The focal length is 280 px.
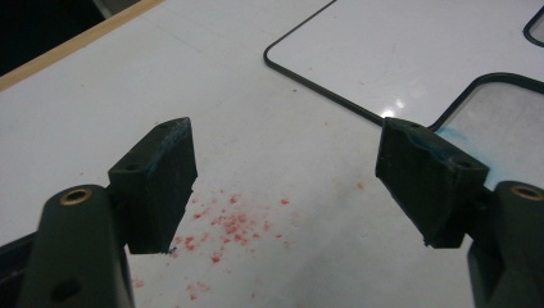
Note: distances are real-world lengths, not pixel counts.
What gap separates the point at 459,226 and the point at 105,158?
0.234 metres

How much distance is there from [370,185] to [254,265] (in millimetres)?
80

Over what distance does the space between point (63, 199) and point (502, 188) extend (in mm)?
115

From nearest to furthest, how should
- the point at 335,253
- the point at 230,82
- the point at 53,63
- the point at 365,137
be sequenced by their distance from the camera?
the point at 335,253 < the point at 365,137 < the point at 230,82 < the point at 53,63

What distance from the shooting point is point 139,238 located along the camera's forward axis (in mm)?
80

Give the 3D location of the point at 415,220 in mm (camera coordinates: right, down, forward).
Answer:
(47, 22, 91)

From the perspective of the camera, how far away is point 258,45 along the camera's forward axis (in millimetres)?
270

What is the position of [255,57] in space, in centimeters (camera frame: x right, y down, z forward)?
(-1.5, -9.1, 26.0)

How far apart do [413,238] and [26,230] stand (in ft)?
0.820

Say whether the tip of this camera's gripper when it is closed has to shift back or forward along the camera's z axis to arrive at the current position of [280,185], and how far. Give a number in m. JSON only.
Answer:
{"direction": "forward", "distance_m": 0.068}

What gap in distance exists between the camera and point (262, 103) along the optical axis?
222 mm

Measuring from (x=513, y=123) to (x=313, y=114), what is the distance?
12.3 cm

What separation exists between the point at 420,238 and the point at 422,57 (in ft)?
0.467

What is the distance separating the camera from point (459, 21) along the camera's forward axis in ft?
0.746

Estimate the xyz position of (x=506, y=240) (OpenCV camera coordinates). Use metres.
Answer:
(0.050, 0.019, 0.059)

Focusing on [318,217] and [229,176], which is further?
[229,176]

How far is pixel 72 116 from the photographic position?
263mm

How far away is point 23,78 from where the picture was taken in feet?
1.094

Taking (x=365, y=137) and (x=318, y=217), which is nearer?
(x=318, y=217)

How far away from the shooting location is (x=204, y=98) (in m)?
0.240

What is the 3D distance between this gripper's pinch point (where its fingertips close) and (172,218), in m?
0.048

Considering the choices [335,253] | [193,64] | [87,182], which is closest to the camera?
[335,253]

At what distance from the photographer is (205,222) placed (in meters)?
0.170

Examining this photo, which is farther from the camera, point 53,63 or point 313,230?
point 53,63

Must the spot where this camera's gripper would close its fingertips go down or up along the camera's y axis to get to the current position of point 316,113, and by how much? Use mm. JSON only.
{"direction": "up", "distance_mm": 25}

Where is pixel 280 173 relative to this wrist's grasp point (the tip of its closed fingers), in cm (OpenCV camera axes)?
(0.1, 1.7, 7.3)

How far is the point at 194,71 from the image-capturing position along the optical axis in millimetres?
266
